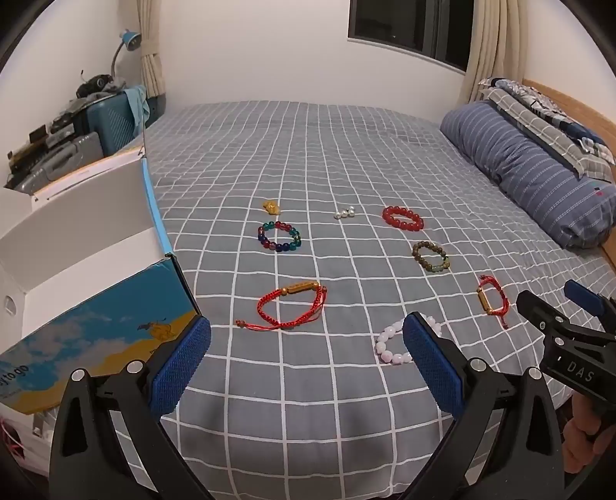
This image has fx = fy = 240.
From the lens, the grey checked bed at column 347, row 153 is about 0.668 m away.
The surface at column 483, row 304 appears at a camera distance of 0.261 m.
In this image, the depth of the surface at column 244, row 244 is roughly 0.318 m.
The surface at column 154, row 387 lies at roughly 0.055 m from the camera.
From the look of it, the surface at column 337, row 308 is 0.257 m from the camera.
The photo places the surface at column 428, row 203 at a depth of 0.466 m.
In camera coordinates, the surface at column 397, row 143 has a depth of 0.822 m.
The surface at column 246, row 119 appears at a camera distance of 0.867 m.
